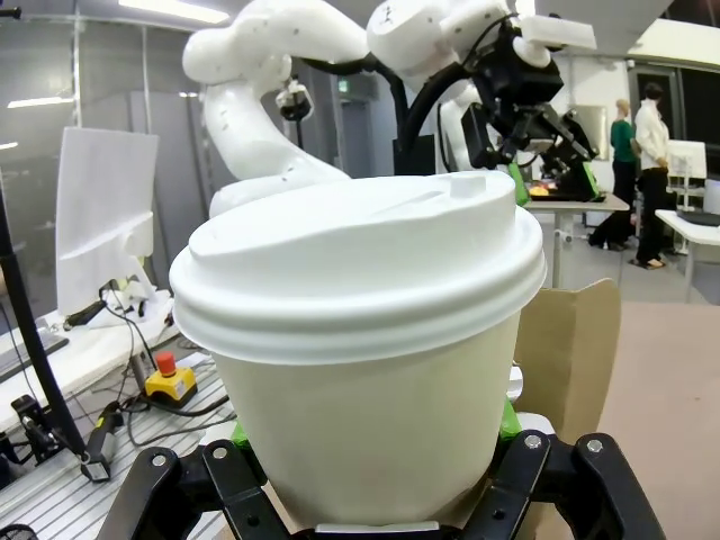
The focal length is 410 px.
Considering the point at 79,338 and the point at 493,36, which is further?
the point at 79,338

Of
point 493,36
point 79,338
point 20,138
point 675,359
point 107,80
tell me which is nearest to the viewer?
point 493,36

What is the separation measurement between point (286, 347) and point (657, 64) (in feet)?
22.416

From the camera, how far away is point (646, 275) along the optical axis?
3314mm

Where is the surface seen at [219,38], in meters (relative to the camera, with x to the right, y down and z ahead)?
(-0.238, -0.409, 0.584)

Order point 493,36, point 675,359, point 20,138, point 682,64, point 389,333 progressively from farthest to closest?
point 682,64, point 20,138, point 675,359, point 493,36, point 389,333

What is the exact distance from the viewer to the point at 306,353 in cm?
6.2

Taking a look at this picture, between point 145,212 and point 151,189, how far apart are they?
7.6 cm

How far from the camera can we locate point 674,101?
4314mm

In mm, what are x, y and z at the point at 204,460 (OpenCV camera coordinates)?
(-41, 48, 96)

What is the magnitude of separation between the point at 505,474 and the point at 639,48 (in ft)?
21.550

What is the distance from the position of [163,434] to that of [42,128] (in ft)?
7.572

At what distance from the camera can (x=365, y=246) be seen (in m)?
0.061

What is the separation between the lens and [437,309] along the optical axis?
2.41 inches

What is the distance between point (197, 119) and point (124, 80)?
3.041 ft

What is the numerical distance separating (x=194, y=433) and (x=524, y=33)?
28.62 inches

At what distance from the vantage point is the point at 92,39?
194.2cm

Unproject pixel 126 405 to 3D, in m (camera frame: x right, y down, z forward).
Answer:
(-0.480, 0.258, 0.720)

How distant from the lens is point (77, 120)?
2.051 metres

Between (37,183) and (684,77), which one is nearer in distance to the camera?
(37,183)

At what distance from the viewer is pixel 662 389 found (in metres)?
0.384

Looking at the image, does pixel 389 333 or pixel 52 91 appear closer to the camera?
pixel 389 333

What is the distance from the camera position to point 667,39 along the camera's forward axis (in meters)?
3.861
